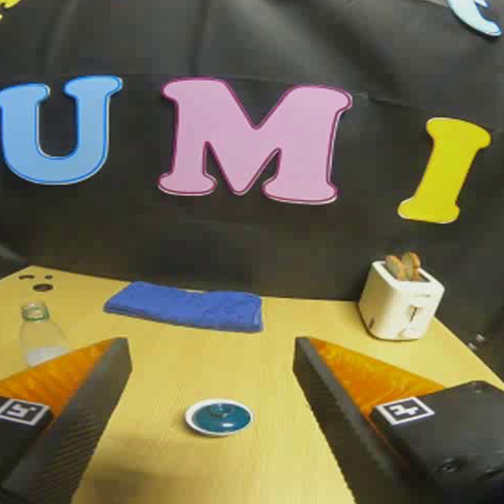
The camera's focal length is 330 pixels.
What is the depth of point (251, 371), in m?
0.534
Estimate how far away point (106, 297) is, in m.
0.798
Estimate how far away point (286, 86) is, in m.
0.596
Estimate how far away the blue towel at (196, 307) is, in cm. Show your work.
Real span ≈ 35.8 cm
Endpoints: (111, 298), (261, 314)
Span in the image = √((261 − 111)² + (314 − 298)²) = 151 px
Depth = focal length × real span ÷ span in the image = 330 × 35.8 ÷ 151 = 78.2 cm
